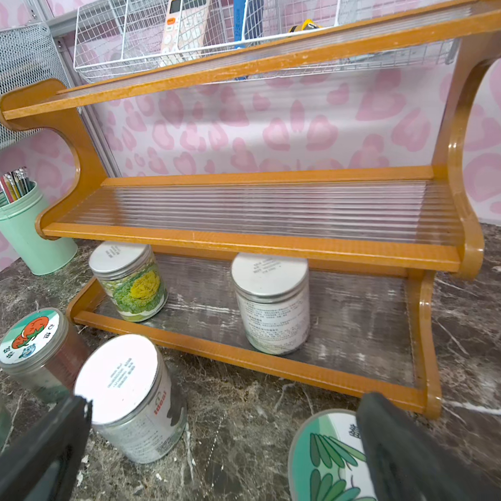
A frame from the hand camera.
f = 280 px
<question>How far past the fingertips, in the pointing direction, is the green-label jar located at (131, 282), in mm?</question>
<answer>About 264 millimeters along the axis.</answer>
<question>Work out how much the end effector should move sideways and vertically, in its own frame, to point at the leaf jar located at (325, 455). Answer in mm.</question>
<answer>The gripper should go 75 millimeters right and 125 millimeters down.</answer>
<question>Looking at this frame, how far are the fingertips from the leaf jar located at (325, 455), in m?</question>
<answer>Around 0.157 meters, I'd say.</answer>
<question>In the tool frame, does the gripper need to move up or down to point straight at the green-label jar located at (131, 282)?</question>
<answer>It's down.</answer>
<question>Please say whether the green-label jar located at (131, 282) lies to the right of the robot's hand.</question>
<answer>No</answer>
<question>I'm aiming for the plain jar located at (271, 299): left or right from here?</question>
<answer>The plain jar located at (271, 299)? right.</answer>
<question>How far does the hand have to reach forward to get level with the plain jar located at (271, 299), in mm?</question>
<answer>Looks like 174 millimeters.</answer>
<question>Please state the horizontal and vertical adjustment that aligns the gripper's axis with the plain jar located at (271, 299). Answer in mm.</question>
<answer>Move 51 millimeters right and 81 millimeters down.</answer>
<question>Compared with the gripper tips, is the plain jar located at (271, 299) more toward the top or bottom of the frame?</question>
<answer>The plain jar located at (271, 299) is closer to the top edge than the gripper tips.</answer>
